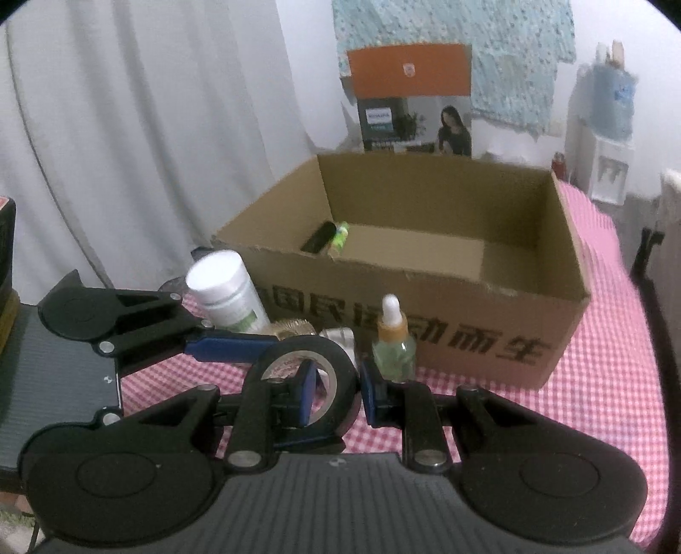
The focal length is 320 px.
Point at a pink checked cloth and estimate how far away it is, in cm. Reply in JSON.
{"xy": [596, 384], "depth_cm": 21.3}
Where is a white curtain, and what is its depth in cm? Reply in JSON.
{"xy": [128, 149], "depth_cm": 92.5}
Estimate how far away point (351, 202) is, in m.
0.441
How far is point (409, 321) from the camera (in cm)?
23.4
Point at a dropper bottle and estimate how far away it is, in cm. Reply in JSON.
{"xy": [394, 341], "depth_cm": 21.6}
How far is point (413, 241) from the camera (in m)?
0.412
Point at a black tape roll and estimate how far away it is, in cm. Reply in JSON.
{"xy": [341, 401], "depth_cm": 13.4}
